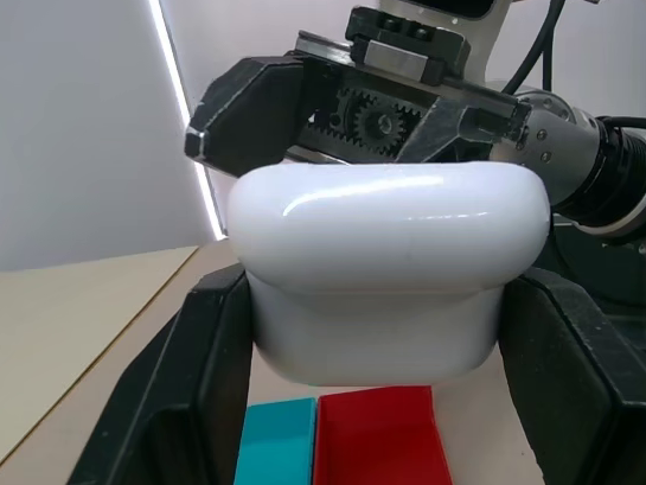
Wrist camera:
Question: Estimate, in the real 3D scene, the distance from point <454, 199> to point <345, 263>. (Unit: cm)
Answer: 2.0

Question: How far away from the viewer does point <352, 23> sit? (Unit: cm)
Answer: 15.4

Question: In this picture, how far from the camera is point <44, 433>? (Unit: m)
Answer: 0.362

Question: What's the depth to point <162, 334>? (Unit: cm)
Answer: 7.3

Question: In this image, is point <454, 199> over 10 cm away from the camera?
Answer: No.

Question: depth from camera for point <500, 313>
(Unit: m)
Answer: 0.092

